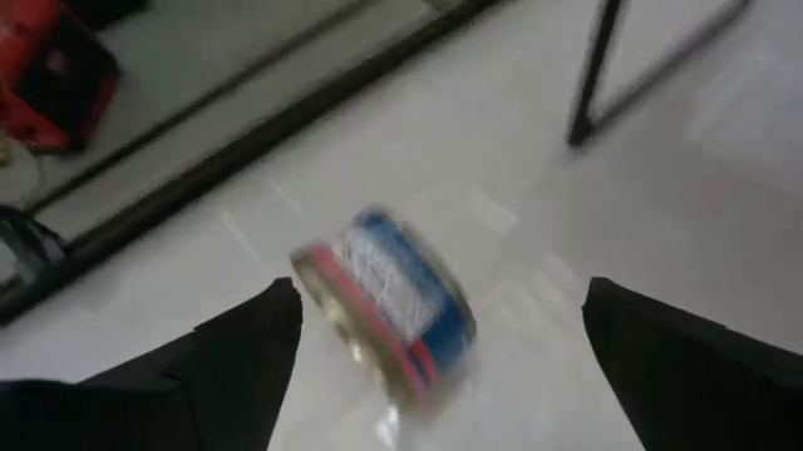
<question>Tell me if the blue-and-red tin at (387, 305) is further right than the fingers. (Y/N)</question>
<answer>N</answer>
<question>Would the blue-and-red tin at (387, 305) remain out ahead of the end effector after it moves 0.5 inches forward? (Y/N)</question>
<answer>Y</answer>
